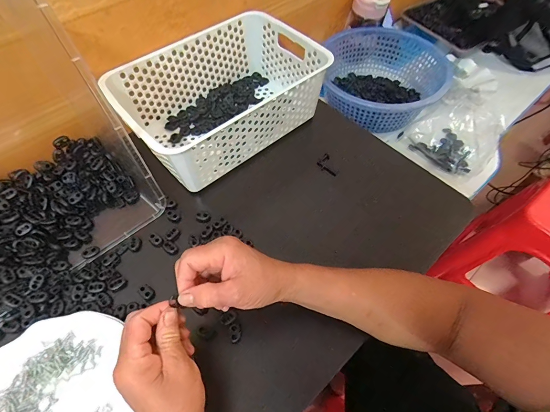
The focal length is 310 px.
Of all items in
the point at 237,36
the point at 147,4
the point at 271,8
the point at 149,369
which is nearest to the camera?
the point at 149,369

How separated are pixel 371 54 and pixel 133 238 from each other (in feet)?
2.300

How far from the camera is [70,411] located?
0.317m

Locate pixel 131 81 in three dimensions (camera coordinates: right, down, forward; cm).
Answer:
(-22.6, -19.5, 48.1)

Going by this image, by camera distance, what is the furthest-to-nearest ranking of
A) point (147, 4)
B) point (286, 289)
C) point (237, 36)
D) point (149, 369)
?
1. point (237, 36)
2. point (147, 4)
3. point (286, 289)
4. point (149, 369)

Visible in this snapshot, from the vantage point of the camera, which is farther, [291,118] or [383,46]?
[383,46]

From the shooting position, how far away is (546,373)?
0.820ft

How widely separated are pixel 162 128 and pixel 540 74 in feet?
2.694

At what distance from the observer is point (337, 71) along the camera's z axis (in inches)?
30.40

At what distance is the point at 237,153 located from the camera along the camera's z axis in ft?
1.528

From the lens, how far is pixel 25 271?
0.382m

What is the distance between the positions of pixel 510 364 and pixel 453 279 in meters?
0.833

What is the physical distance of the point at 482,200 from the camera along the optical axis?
1117 millimetres

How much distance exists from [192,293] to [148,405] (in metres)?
0.089

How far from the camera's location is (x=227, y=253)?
0.282 m

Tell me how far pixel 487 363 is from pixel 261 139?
387mm

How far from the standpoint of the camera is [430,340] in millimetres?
318

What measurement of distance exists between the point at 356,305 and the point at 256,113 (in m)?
0.282

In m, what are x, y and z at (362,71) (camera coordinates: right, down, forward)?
(0.222, -0.341, 0.776)

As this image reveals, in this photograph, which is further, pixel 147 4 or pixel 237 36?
pixel 237 36

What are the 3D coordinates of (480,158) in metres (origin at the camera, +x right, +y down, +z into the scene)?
(0.408, -0.095, 0.609)

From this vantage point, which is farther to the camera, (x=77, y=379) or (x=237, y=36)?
(x=237, y=36)

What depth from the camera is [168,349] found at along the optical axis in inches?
10.36
